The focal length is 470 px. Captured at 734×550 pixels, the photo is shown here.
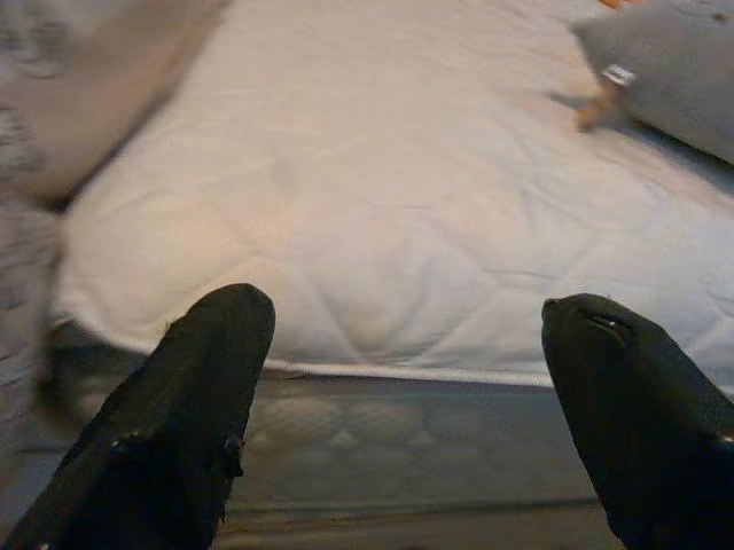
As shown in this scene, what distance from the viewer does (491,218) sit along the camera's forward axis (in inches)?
15.86

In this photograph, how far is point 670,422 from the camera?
0.209ft

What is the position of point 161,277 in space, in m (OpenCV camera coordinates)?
(-0.156, 0.000, 0.344)

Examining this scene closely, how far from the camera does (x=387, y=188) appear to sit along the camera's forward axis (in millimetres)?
421

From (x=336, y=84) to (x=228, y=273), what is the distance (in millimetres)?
326

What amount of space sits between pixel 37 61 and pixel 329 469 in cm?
42.8

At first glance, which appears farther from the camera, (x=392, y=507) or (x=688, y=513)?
(x=392, y=507)

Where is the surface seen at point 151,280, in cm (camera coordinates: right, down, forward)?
(-16.2, 0.1, 34.2)

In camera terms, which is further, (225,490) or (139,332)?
(139,332)

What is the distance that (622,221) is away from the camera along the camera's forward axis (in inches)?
16.26

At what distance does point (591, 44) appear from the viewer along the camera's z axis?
20.34 inches

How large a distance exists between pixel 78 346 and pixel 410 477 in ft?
1.01

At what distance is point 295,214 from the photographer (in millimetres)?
390

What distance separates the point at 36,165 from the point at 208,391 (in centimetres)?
38.8

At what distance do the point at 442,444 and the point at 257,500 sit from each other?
0.21 m

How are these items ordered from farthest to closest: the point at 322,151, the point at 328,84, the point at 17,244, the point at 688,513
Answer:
the point at 328,84 → the point at 322,151 → the point at 17,244 → the point at 688,513

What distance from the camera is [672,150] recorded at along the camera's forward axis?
0.49 meters

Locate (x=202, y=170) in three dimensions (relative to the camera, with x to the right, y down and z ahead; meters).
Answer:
(-0.155, -0.098, 0.424)

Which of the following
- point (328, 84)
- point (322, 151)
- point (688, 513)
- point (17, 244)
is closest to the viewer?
point (688, 513)

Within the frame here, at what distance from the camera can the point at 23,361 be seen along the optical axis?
0.968ft

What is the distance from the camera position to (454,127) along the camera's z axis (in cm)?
50.8

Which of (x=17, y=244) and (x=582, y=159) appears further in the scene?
(x=582, y=159)

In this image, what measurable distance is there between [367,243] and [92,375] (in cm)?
22.9
